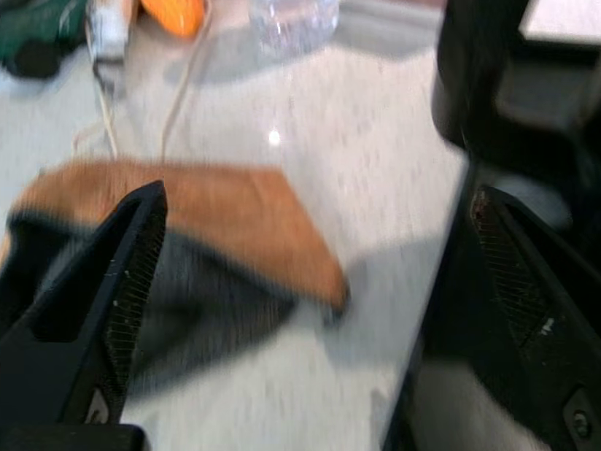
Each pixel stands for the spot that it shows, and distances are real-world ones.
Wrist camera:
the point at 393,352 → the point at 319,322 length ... 3 centimeters
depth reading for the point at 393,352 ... 20 centimeters
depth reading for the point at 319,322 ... 21 centimeters
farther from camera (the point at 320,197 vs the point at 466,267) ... the point at 320,197
